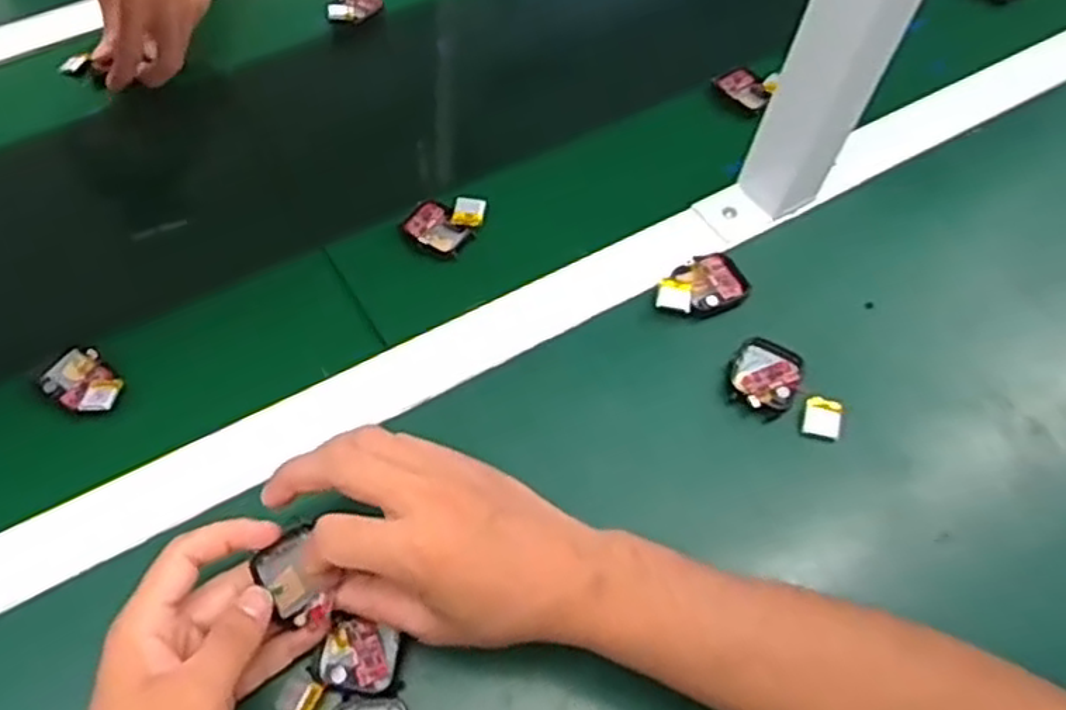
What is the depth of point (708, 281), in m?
0.55
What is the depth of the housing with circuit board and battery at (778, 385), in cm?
51.3
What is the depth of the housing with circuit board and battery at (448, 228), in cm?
58.6
